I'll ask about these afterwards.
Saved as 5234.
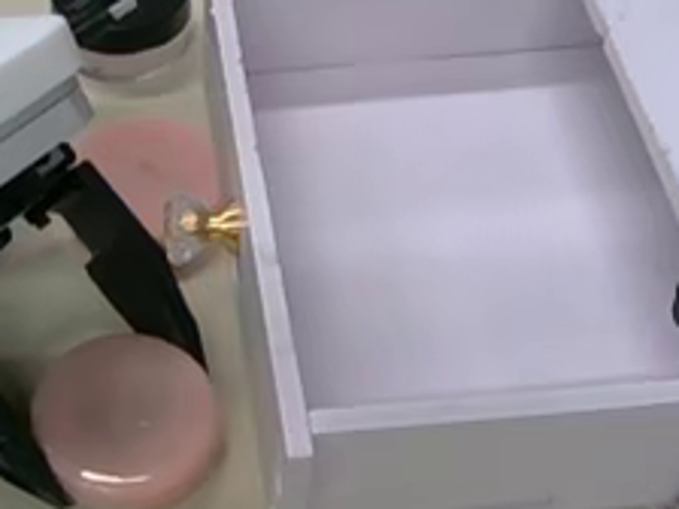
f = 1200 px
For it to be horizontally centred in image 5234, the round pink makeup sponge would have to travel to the right.
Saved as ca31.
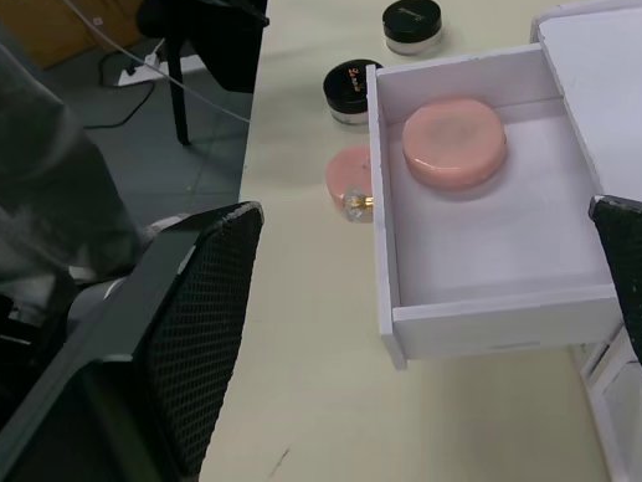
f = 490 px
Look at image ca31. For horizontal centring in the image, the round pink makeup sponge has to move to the left.
